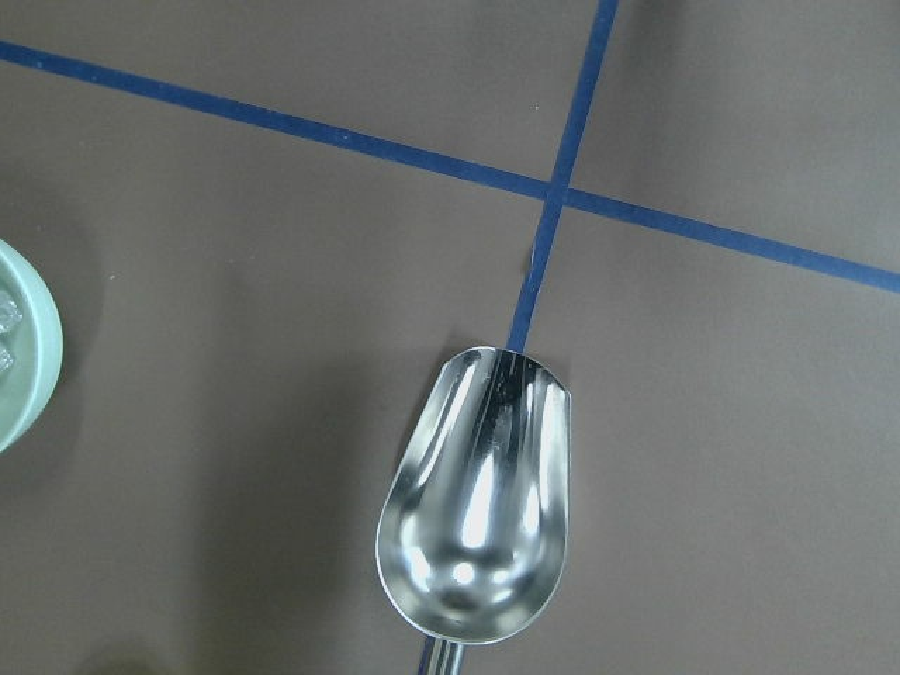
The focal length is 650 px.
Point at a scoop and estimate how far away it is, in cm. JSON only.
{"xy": [473, 526], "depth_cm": 33.7}
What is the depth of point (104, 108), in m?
0.350
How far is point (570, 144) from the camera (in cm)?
35.1
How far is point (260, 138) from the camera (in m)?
0.351
